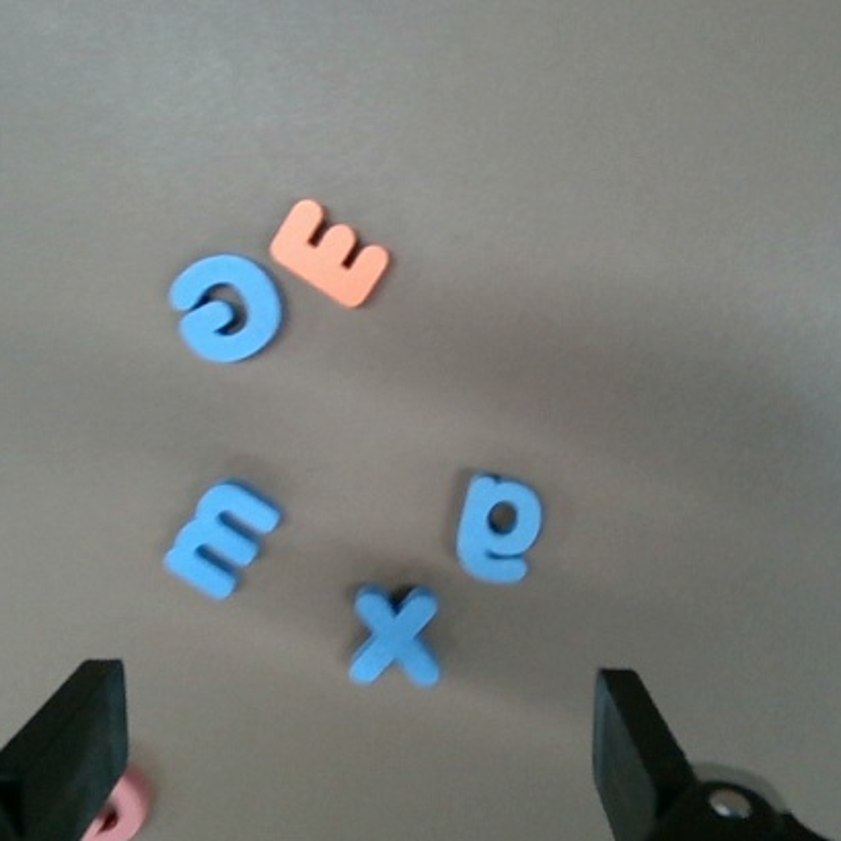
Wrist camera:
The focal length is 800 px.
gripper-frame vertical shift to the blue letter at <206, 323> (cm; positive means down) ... -7.9
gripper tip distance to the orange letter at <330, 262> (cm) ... 12.7
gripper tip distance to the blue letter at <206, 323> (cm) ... 12.7
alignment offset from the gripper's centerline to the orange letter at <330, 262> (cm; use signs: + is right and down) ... [-1.4, -9.7]
